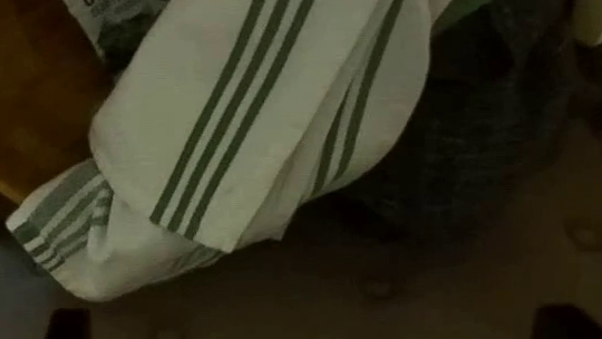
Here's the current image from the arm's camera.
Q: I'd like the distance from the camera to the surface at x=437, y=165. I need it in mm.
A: 518 mm
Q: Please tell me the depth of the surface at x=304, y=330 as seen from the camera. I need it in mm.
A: 576 mm
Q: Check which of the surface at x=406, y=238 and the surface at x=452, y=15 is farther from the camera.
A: the surface at x=406, y=238
